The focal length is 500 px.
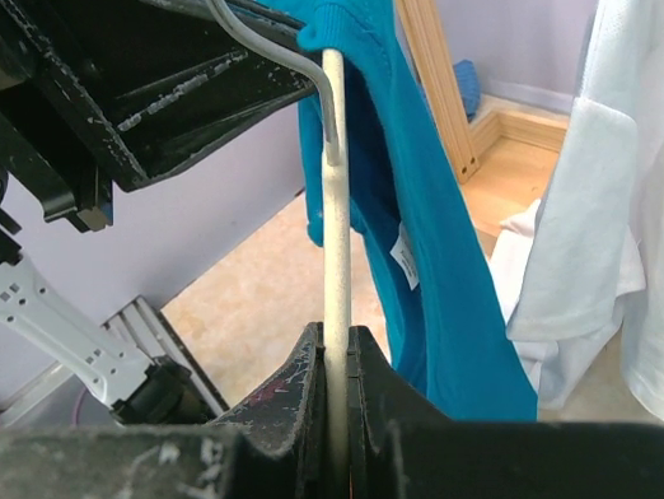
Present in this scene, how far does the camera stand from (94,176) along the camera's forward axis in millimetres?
158

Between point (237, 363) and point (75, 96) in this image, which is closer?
point (75, 96)

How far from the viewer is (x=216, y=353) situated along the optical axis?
2.461 ft

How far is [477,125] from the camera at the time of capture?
0.808 meters

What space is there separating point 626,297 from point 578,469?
37.0 centimetres

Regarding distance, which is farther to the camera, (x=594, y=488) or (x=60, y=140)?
(x=60, y=140)

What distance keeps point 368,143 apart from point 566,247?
138 mm

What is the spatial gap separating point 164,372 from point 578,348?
1.420 feet

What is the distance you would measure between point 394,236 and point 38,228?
28.15 inches

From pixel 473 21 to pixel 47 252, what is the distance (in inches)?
32.17

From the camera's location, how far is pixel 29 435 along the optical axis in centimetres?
3.4

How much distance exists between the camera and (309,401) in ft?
0.286

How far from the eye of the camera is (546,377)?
0.459 meters

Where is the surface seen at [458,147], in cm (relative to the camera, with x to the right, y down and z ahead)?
(19.3, -15.5, 75.2)

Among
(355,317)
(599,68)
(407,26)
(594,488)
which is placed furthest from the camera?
(355,317)

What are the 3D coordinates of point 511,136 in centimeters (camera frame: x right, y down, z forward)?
(29.9, -18.7, 81.8)

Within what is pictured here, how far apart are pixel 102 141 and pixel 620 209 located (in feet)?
0.795

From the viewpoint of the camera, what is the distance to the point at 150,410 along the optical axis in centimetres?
56.0

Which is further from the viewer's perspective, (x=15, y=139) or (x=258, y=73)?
(x=258, y=73)

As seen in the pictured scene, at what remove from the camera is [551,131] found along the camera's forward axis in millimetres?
753

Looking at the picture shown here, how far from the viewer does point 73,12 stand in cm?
13.8

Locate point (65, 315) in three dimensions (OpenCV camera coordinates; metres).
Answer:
(-0.253, 0.063, 0.481)

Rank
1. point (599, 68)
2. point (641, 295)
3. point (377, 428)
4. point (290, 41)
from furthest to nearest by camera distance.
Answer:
1. point (641, 295)
2. point (599, 68)
3. point (290, 41)
4. point (377, 428)
